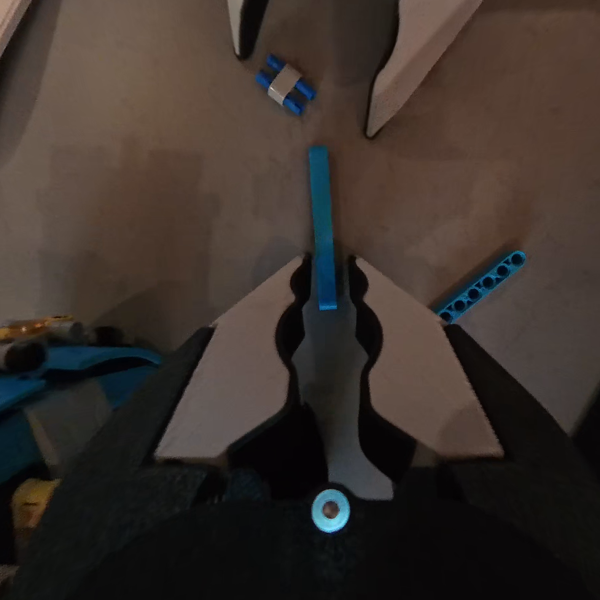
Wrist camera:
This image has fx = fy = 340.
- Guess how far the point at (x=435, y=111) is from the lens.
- 5.6 inches.
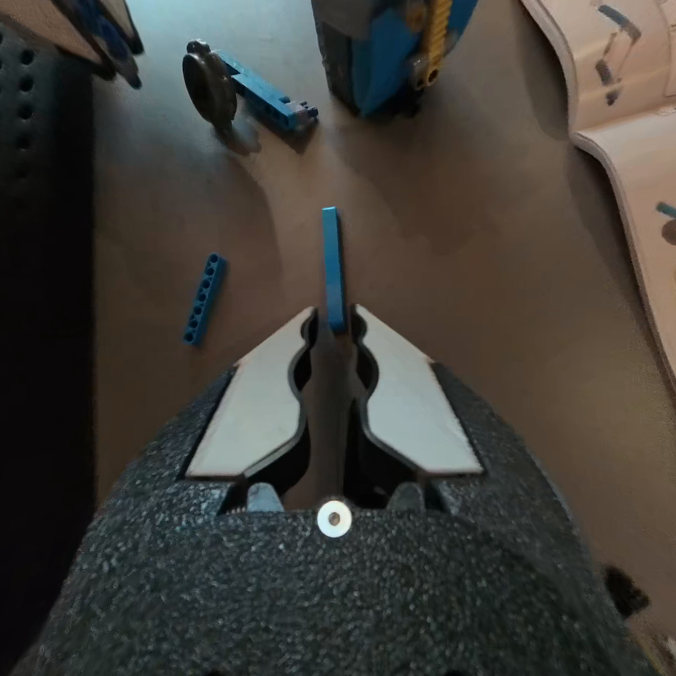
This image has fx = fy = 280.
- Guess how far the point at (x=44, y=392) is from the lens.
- 6.2 inches.
